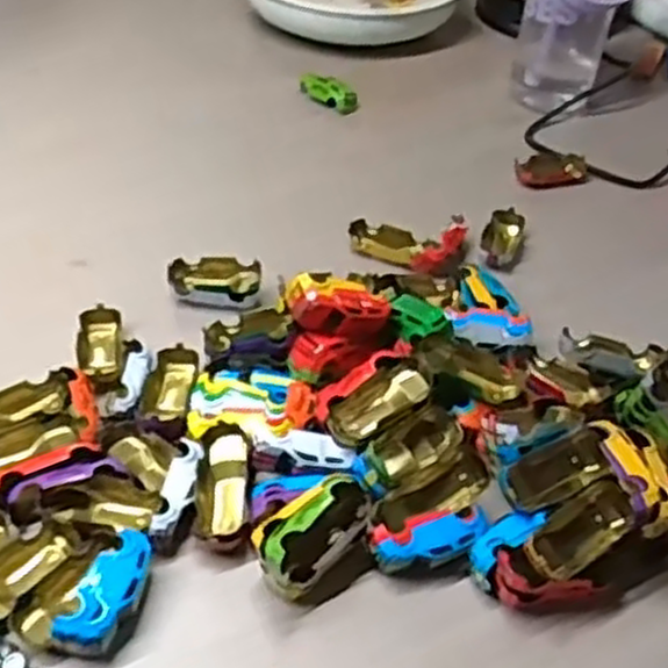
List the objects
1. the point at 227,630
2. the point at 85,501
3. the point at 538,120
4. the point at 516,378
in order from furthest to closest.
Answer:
the point at 538,120, the point at 516,378, the point at 85,501, the point at 227,630

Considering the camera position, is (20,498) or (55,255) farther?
(55,255)

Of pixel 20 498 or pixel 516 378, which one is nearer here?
pixel 20 498

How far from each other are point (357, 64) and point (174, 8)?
0.240 metres

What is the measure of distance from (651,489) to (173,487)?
25.2 cm

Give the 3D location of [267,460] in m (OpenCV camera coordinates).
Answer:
(-0.037, 0.070, 0.507)

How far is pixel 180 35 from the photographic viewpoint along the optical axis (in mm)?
952

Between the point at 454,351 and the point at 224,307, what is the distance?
16.8cm

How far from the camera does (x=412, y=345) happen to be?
22.28 inches

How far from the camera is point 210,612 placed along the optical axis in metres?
0.465

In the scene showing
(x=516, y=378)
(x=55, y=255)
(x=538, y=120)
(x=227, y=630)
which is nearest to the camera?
(x=227, y=630)

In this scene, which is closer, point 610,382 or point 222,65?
point 610,382

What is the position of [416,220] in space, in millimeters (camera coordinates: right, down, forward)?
(69, -96, 769)

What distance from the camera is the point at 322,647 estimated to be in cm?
45.2

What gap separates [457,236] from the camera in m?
0.690

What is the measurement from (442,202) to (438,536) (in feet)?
1.244

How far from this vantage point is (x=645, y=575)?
0.499m

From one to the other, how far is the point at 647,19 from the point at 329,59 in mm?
396

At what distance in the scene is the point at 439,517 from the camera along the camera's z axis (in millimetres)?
488

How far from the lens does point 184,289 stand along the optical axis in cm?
63.5

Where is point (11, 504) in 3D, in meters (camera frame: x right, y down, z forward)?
(-0.172, 0.091, 0.484)

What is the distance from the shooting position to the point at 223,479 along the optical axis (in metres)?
0.517

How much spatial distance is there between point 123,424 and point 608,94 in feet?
2.100
